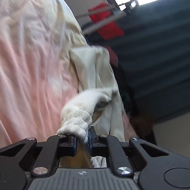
So which is further, the point at (175, 100) or the cream zip jacket near (97, 74)?
The point at (175, 100)
Range to the point at (22, 163)?
Approx. 6.4 centimeters
How far away does the point at (30, 122) sit from the point where this was shot?
Approx. 21.0 centimeters
How much distance separates the camera from the point at (175, 12)?
Approx. 135.1 centimeters
Does the camera see the point at (18, 111) from a shorter distance than the point at (146, 42)?
Yes
